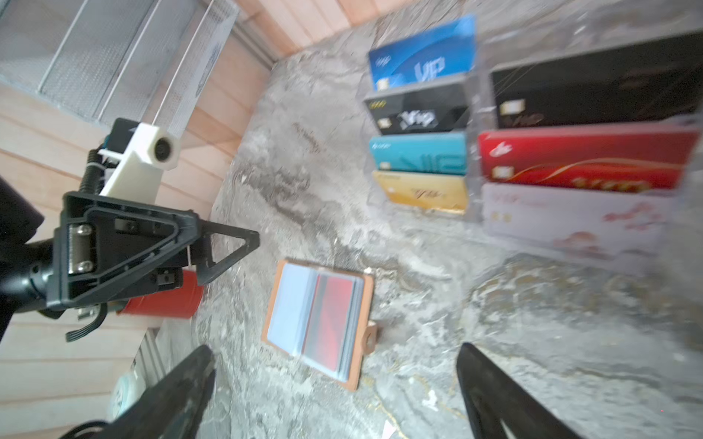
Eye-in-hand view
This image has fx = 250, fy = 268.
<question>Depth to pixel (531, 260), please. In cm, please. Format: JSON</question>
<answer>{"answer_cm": 20.1}</answer>
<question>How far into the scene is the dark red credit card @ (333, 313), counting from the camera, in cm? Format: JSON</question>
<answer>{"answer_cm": 27.4}</answer>
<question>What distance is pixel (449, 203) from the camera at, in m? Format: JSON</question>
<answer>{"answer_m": 0.229}</answer>
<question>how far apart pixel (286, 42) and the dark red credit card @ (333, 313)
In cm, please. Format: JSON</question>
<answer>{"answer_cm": 63.0}</answer>
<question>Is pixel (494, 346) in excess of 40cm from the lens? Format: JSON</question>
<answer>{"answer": false}</answer>
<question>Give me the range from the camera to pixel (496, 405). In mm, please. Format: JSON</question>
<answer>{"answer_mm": 79}</answer>
